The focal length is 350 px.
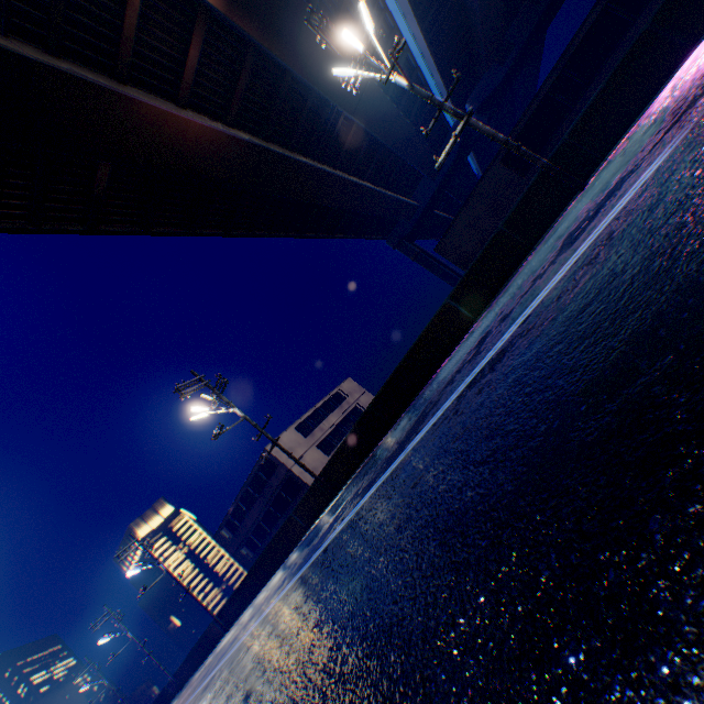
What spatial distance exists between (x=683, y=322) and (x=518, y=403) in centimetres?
126

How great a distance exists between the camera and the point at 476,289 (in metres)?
12.2

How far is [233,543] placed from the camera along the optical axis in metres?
38.9

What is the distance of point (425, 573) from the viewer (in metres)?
2.04

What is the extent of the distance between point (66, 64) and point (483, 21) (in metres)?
34.4

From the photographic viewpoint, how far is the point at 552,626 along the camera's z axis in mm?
1020

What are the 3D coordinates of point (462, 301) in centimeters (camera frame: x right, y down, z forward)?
(391, -177, 1245)

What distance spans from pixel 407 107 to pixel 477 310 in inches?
1015

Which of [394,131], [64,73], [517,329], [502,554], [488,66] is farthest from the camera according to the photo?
[488,66]

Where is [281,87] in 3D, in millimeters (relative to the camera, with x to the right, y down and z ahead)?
(-3439, -12824, 17062)

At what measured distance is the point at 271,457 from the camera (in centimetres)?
3281

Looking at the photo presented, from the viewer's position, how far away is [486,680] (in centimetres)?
110

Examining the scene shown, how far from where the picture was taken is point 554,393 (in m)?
2.13

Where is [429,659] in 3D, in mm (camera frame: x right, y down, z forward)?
(318, 1261, 1443)

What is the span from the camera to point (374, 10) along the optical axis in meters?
19.1

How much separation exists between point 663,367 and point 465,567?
1.22m

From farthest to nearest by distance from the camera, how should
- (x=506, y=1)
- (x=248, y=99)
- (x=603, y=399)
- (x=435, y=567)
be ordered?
(x=506, y=1), (x=248, y=99), (x=435, y=567), (x=603, y=399)

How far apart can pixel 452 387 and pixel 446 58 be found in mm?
37929

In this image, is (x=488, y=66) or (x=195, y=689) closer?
(x=195, y=689)

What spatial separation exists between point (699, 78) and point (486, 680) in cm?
806

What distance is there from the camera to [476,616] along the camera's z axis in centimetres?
136

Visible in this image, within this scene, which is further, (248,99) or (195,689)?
(248,99)

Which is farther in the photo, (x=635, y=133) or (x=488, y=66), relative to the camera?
(x=488, y=66)
